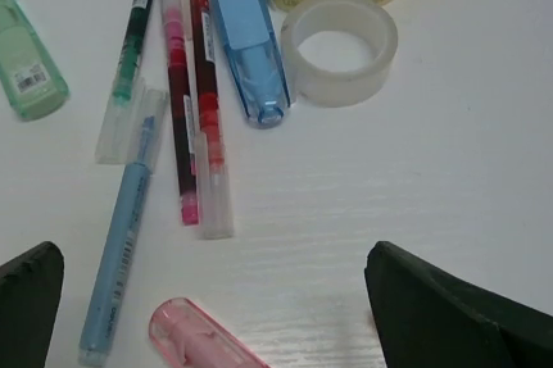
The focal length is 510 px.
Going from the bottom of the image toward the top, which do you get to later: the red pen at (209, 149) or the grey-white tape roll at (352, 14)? the grey-white tape roll
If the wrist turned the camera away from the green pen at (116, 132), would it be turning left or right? right
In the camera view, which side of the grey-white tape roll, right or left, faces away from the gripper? right
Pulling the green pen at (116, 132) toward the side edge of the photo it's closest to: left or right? left
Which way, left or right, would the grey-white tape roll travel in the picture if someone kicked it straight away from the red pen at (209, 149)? right
